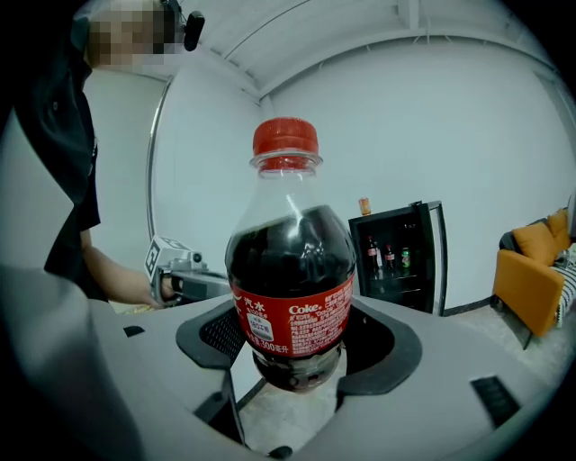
* **pixel (400,146) camera range:** 31in
* **pixel (260,257) compared to pixel (201,117), nearer:** pixel (260,257)
* **real distance pixel (202,167) to the red-capped plastic cola bottle @ (290,280):** 35in
* **est. distance pixel (400,146) to pixel (260,257):** 50in
